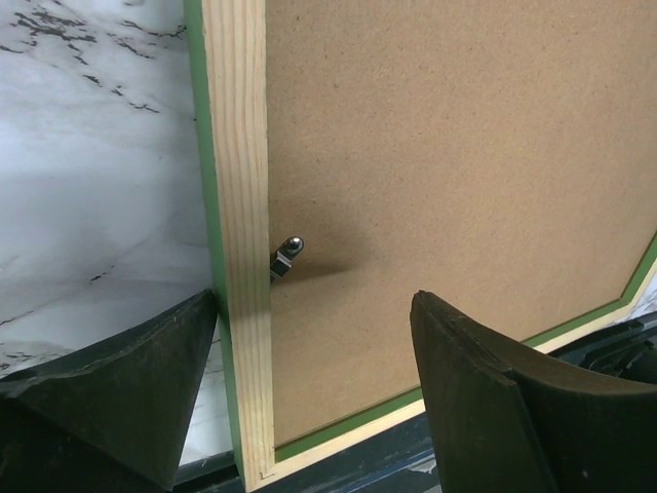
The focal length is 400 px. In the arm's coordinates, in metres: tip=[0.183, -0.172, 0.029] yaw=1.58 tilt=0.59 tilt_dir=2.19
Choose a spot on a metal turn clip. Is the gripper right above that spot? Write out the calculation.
Metal turn clip: pixel (286, 254)
Where the gripper would land: (297, 281)
Gap right in the image ≈ -0.004 m
Gap up in the image ≈ 0.015 m
Image right, in the arm's axes = (cos(yaw), sin(yaw)) = (cos(1.58), sin(1.58)) = (-0.009, 1.000)
Image up, in the arm's axes = (-sin(yaw), cos(yaw)) = (-1.000, -0.009)
Move = gap right * image right + gap up * image up = -0.004 * (-0.009, 1.000) + 0.015 * (-1.000, -0.009) = (-0.015, -0.004) m
New position = tip + move = (0.183, -0.172) + (-0.015, -0.004) = (0.168, -0.176) m
Distance to move = sqrt((-0.015)^2 + (-0.004)^2) = 0.016 m
Lined up (within 0.02 m)? 0.016 < 0.02, so yes
